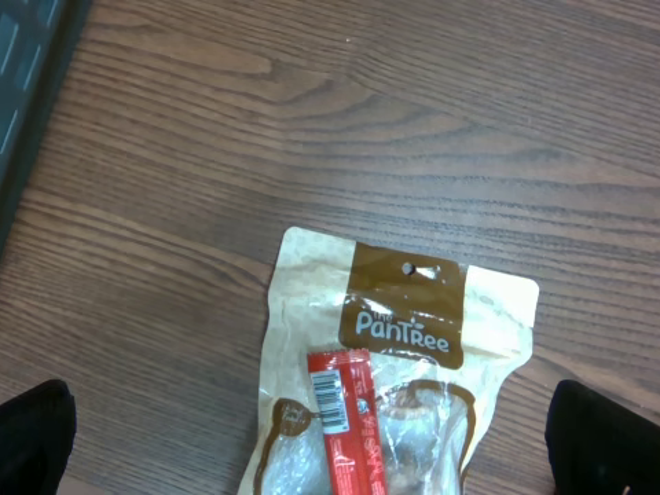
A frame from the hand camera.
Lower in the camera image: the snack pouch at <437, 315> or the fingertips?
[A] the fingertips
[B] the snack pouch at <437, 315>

A

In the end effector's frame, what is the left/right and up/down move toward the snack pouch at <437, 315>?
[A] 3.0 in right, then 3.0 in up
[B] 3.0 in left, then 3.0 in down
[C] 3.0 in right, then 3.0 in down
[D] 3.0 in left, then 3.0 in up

C

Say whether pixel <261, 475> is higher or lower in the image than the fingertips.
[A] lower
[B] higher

A

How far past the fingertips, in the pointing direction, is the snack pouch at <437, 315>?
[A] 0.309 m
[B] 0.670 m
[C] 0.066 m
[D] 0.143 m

D

